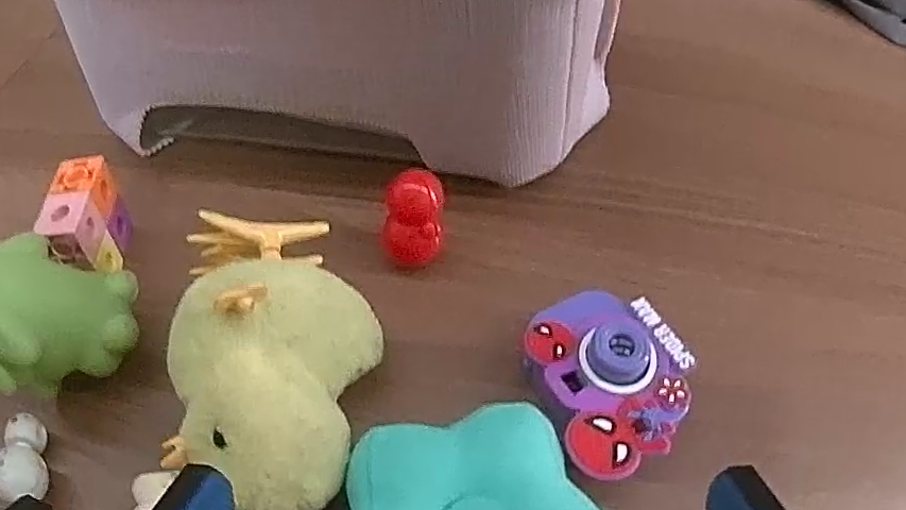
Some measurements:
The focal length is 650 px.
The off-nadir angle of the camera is 41°.
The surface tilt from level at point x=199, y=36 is 82°.
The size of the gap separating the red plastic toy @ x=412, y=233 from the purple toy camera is 4 cm.
